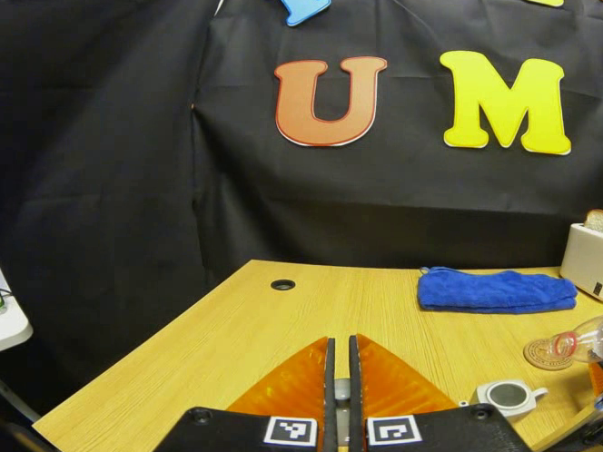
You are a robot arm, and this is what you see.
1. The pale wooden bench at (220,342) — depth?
0.38 m
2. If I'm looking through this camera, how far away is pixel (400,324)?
0.43 m
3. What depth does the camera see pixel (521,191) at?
0.54 m
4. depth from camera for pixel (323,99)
0.69 m
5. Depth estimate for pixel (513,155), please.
0.54 m
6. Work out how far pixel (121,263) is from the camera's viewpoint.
0.63 m
